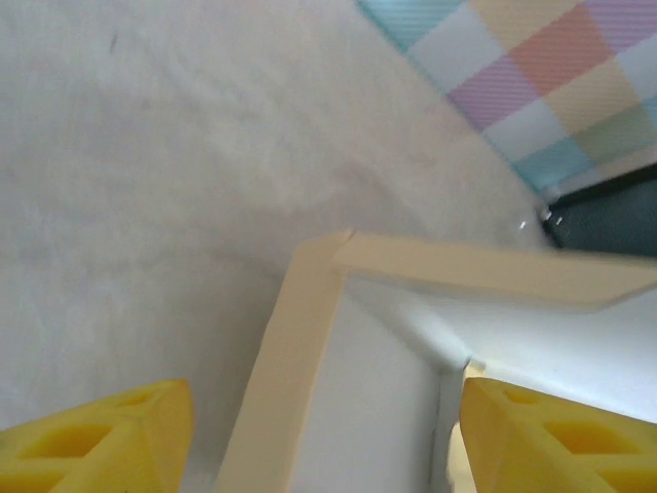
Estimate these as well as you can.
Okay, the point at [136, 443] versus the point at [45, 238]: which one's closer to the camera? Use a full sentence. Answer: Between the point at [136, 443] and the point at [45, 238], the one closer to the camera is the point at [136, 443].
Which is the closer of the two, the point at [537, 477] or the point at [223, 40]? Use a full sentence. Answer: In the depth comparison of the point at [537, 477] and the point at [223, 40], the closer one is the point at [537, 477].
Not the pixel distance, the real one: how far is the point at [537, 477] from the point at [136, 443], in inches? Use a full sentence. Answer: Going straight from the point at [537, 477] to the point at [136, 443] covers 2.6 in.
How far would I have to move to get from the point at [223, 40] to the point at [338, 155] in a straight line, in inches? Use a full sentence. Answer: The point at [223, 40] and the point at [338, 155] sit about 5.0 in from each other.
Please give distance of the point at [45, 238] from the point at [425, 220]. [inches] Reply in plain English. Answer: Straight-line distance, the point at [45, 238] to the point at [425, 220]: 12.8 in.
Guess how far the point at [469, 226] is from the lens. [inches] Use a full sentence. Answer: The point at [469, 226] lies at roughly 18.5 in from the camera.
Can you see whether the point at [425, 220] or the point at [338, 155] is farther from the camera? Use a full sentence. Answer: Between the point at [425, 220] and the point at [338, 155], the more distant from the lens is the point at [425, 220].
